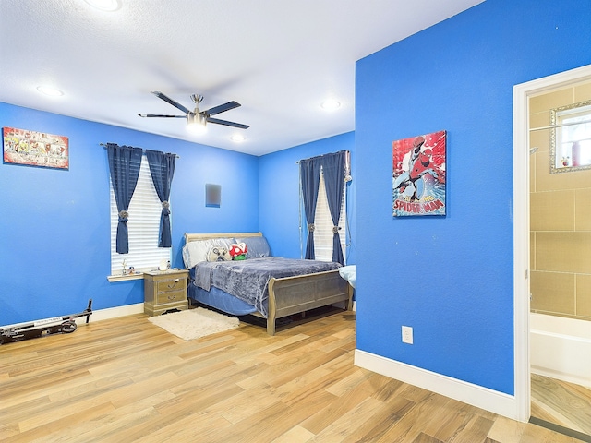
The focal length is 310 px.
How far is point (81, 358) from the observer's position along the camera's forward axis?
2.93 metres

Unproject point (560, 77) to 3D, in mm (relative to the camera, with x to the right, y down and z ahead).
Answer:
(1486, -812, 1744)

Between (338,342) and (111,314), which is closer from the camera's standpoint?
(338,342)

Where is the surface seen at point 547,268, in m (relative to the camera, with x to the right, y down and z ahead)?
(2.34, 0.43, 2.89)

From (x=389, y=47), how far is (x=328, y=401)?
2.72m

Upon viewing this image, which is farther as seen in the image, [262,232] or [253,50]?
[262,232]

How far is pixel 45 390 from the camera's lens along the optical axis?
2340 millimetres

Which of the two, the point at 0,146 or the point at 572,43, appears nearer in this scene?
the point at 572,43

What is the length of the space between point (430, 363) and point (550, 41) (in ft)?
7.20

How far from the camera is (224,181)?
5.59 m

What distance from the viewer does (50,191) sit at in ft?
12.5

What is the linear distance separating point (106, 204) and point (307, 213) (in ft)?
9.53

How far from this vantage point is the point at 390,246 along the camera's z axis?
2.49 m

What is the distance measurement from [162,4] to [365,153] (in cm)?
180

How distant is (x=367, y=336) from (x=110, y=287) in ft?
11.6

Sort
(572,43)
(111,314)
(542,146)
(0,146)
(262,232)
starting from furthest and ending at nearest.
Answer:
(262,232), (111,314), (0,146), (542,146), (572,43)

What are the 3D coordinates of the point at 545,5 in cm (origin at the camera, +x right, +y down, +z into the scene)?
(146, -126, 181)

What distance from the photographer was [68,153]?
13.0ft

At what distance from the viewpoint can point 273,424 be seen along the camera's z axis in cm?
192

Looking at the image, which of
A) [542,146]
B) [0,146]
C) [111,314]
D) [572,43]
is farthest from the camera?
[111,314]

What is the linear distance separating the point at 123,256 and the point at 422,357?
13.2 ft

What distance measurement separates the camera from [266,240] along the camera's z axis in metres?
5.92

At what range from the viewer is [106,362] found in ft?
9.32
